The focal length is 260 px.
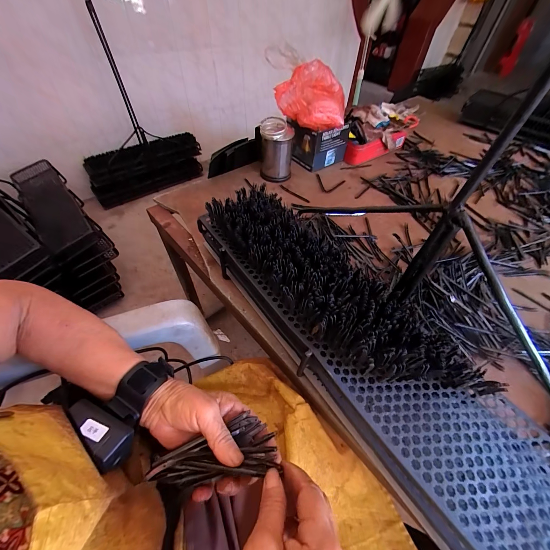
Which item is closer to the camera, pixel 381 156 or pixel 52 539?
pixel 52 539

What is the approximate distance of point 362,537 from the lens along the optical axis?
31.4cm

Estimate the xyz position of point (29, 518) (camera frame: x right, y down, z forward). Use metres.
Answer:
(-0.159, 0.158, 0.166)

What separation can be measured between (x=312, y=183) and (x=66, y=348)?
0.62m

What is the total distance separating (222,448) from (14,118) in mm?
1542

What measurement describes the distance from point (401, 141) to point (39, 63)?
1.34 metres

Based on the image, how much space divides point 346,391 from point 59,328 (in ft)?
1.01

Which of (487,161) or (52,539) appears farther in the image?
(487,161)

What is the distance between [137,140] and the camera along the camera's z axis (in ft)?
4.23

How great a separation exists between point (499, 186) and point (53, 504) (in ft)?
3.15

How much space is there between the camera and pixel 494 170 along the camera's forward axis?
2.317ft

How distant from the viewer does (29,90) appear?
1008 mm

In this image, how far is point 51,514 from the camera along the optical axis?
5.57 inches

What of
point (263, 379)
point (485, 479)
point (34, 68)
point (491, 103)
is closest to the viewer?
point (485, 479)

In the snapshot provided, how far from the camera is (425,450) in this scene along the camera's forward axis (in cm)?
25.0

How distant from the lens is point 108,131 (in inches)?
48.00

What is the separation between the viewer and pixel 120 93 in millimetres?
1085

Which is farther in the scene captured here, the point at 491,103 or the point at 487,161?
the point at 491,103

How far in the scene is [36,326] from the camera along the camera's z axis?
0.835ft

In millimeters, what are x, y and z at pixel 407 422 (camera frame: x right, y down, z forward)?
(138, 154, 266)

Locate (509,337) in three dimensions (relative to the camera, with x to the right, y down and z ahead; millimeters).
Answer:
(367, 98, 400)

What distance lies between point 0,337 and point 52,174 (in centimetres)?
107.4

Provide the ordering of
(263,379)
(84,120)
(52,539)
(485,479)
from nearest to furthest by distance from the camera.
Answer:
(52,539) → (485,479) → (263,379) → (84,120)
